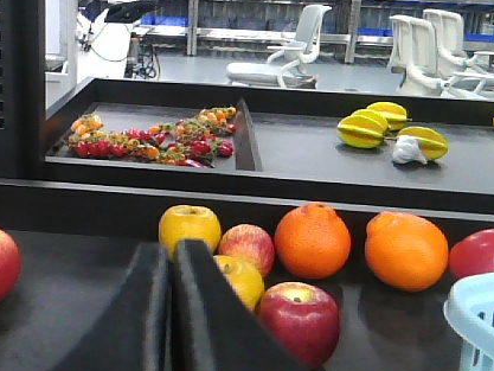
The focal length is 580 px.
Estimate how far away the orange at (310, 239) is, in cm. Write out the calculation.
True size: about 8.9 cm
Edge pixels: (295, 208), (328, 275)
Apparent size = sqrt((328 - 295)^2 + (275 - 208)^2) = 75 px
Distance = focal length * true size / apparent size = 580 * 8.9 / 75 = 68.8 cm
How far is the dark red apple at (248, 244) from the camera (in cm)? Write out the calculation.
True size: about 6.7 cm
Edge pixels: (225, 232), (274, 258)
Apparent size = sqrt((274 - 225)^2 + (258 - 232)^2) = 55 px
Distance = focal length * true size / apparent size = 580 * 6.7 / 55 = 70.7 cm
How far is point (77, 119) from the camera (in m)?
1.40
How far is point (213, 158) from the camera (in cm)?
117.4
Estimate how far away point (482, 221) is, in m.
0.78
